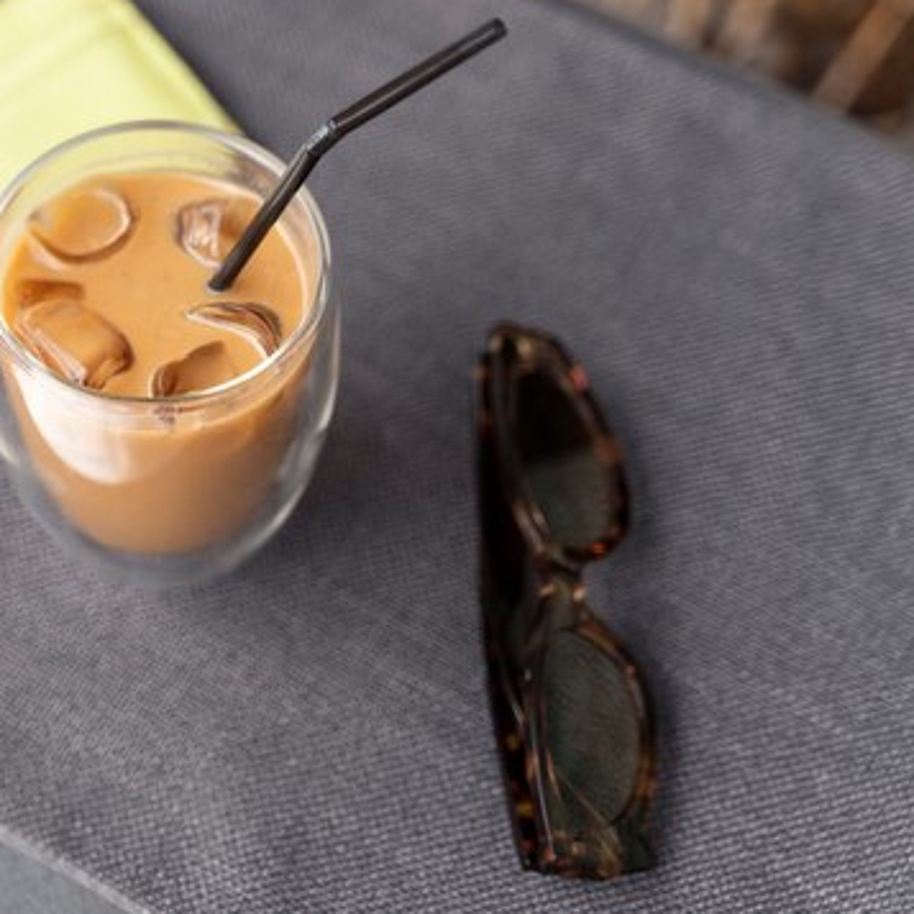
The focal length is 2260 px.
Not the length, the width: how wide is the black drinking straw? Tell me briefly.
Width-wise, the black drinking straw comes in at 0.005 m.
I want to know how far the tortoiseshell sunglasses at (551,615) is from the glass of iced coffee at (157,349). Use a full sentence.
A straight line from the tortoiseshell sunglasses at (551,615) to the glass of iced coffee at (157,349) would be 0.125 m long.
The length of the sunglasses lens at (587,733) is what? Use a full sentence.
Along its longest axis, the sunglasses lens at (587,733) measures 0.047 m.
